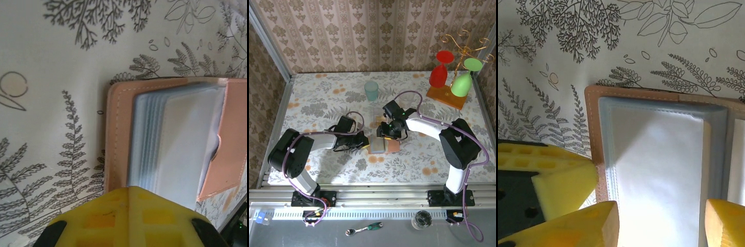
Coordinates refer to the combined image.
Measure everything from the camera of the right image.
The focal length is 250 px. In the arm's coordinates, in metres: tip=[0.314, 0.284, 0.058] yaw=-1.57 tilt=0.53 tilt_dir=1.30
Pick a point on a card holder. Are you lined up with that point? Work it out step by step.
Card holder: pixel (644, 148)
Spot straight below the gripper: (693, 174)
Offset right in the image: about -0.026 m
Offset up in the image: about 0.007 m
Image right, in the arm's axes = (cos(yaw), sin(yaw)) = (cos(-1.57), sin(-1.57)) = (0.001, -1.000)
Image up, in the arm's axes = (-sin(yaw), cos(yaw)) = (1.000, 0.001)
Move = offset right * image right + offset up * image up = -0.026 * (0.001, -1.000) + 0.007 * (1.000, 0.001) = (0.007, 0.026) m
New position = tip + move = (0.314, 0.284) + (0.007, 0.026) = (0.321, 0.310) m
Distance to move = sqrt(0.007^2 + 0.026^2) = 0.027 m
Lined up (within 0.02 m)? 0.027 >= 0.02, so no
